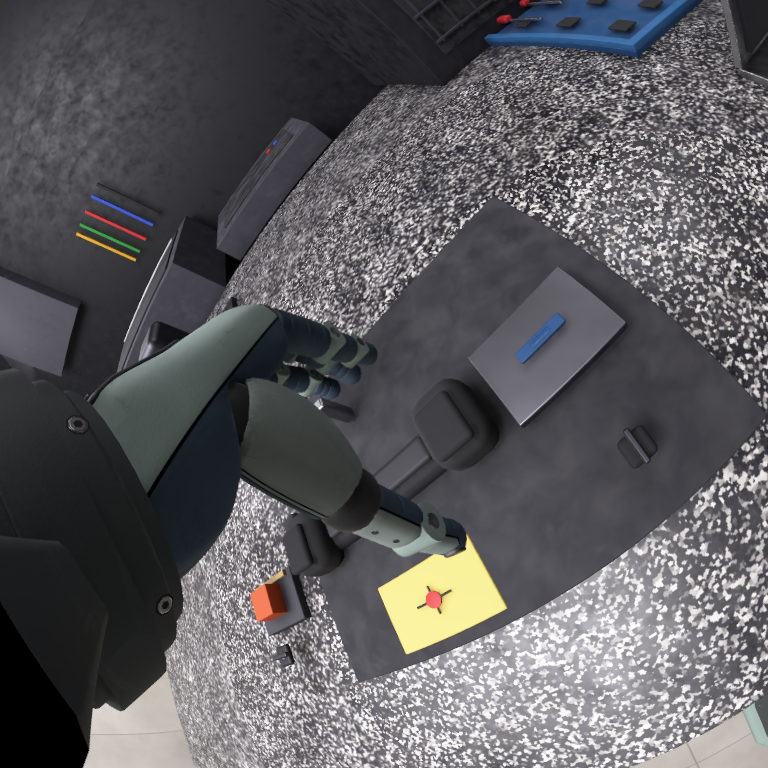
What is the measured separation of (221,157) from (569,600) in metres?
1.81

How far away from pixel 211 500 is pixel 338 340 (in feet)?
0.32

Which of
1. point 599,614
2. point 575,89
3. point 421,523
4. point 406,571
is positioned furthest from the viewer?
point 575,89

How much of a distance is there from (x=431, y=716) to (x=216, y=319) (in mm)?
448

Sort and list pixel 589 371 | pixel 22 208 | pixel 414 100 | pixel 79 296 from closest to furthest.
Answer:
1. pixel 589 371
2. pixel 414 100
3. pixel 22 208
4. pixel 79 296

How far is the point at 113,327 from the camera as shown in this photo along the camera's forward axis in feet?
5.21

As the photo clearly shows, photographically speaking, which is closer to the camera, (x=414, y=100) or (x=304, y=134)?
(x=414, y=100)

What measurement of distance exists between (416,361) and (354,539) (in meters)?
0.24

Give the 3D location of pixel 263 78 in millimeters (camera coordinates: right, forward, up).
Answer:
(-509, 1099, 1290)

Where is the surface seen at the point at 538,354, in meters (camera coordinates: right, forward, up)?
(0.147, 0.326, 0.028)

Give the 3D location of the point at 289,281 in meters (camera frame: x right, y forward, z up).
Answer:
(-0.220, 0.809, 0.239)

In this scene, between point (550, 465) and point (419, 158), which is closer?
point (550, 465)

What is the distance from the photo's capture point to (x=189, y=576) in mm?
778

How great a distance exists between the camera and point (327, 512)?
0.09 m

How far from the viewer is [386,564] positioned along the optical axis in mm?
395

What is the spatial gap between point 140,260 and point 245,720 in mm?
1844

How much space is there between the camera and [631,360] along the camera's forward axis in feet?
0.92

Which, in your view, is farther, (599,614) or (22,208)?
(22,208)

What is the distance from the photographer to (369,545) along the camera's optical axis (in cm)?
42.0

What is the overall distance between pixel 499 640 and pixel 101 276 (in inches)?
80.09

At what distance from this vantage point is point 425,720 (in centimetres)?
28.9

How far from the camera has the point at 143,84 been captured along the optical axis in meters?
0.90

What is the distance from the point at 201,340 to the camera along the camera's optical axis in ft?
0.27
